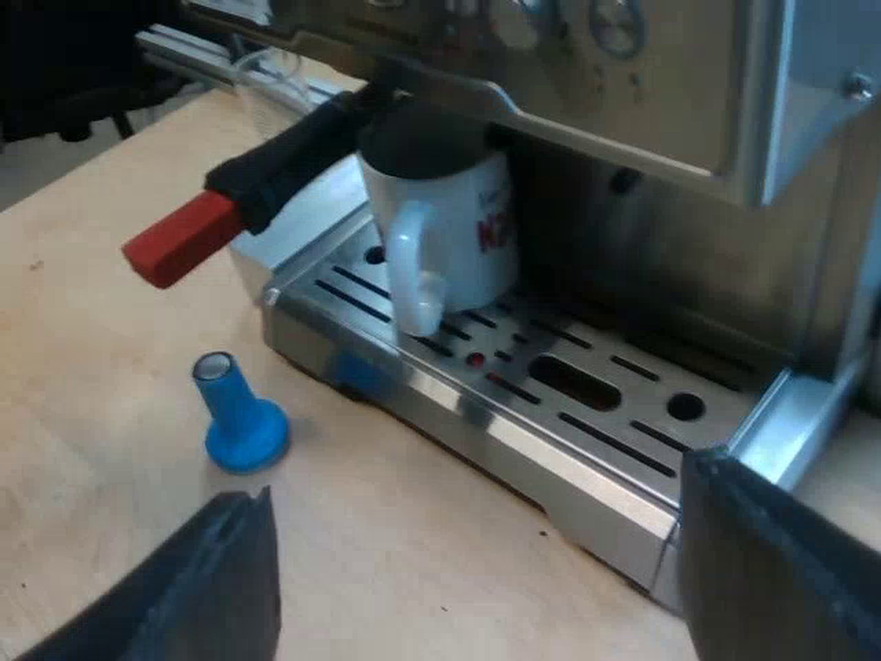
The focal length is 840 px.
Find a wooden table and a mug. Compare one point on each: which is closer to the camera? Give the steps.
Wooden table: at (112, 415), depth: about 55.0 cm
Mug: at (441, 222), depth: about 44.2 cm
Compare the depths: 44.2 < 55.0
Closer to the camera: mug
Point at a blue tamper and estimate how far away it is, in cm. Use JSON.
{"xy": [241, 420], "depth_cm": 48.9}
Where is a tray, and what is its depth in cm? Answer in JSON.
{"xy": [551, 441], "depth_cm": 41.8}
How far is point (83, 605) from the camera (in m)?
0.45
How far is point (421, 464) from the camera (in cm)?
48.9
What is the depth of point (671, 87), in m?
0.25
